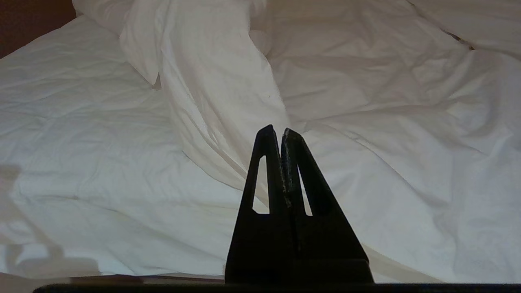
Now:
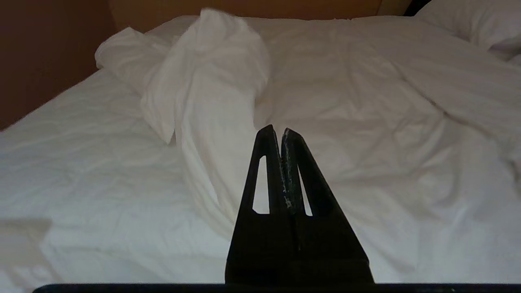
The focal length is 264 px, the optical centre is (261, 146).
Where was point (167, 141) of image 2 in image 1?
[151, 82]
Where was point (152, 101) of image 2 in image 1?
[132, 35]
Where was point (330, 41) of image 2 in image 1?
out of view
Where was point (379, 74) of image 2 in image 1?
[392, 11]
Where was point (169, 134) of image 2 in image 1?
[154, 75]
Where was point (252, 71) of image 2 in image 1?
out of view
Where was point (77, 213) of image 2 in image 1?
[50, 159]
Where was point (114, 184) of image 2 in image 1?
[91, 128]
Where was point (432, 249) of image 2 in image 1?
[465, 184]
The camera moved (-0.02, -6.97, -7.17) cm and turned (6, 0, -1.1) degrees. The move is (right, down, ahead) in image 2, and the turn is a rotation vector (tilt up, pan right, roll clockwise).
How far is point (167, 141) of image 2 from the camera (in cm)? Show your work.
In image 1: (151, 82)
Lens distortion: small
With the camera's turn undone = (151, 82) rotated by (-6, 0, 1.1) degrees = (154, 109)
Shift in y = 109 - 141 = -32 px
Pixels from centre = 109 - 146 = -37 px
Depth = (focal length * move down - pixels from centre * move ahead) / shift = (264 * (-6.97) - (-37) * (-7.17)) / (-32) = (-1840.08 - 265.29) / (-32) = -2105.37 / (-32) = 65.8 cm
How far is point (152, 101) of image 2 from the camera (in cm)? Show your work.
In image 1: (132, 35)
Lens distortion: small
With the camera's turn undone = (132, 35) rotated by (-6, 0, 1.1) degrees = (139, 64)
Shift in y = 64 - 101 = -37 px
Pixels from centre = 64 - 146 = -82 px
Depth = (focal length * move down - pixels from centre * move ahead) / shift = (264 * (-6.97) - (-82) * (-7.17)) / (-37) = (-1840.08 - 587.94) / (-37) = -2428.02 / (-37) = 65.6 cm
